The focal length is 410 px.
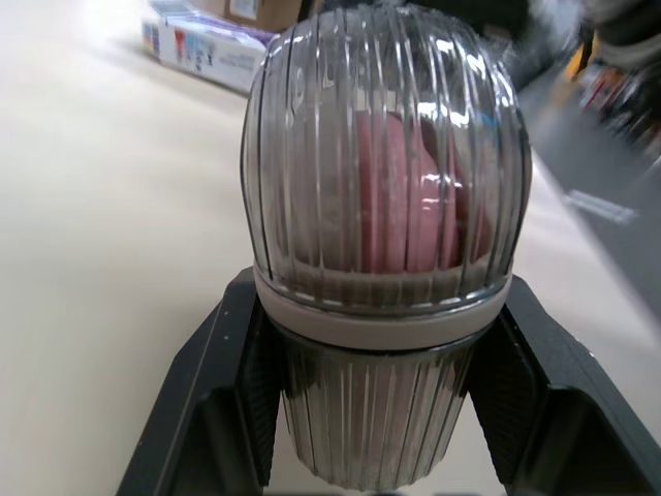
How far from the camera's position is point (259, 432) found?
0.066 m

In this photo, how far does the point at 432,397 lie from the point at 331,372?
2.0 cm

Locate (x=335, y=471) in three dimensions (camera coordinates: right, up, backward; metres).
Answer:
(0.001, -0.049, -0.087)

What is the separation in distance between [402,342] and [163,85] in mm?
322

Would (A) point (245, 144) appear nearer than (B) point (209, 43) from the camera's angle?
Yes

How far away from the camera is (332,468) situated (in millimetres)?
87

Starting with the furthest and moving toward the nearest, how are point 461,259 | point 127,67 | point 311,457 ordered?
point 127,67, point 311,457, point 461,259

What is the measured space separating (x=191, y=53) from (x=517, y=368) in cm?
35.9

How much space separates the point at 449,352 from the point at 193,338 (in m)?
0.042

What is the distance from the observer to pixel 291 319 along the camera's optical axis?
64 millimetres

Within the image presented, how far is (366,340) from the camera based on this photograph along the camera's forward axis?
6.1 cm

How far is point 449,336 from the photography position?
62 millimetres

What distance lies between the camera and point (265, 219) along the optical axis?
0.203ft

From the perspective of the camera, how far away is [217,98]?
1.073 feet

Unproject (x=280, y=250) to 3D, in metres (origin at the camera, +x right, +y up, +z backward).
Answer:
(-0.008, 0.000, -0.062)

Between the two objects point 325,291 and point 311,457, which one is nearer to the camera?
point 325,291

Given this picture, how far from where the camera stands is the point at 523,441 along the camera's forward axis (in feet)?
0.203

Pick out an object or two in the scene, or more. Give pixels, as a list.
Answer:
- pink soap [412, 196]
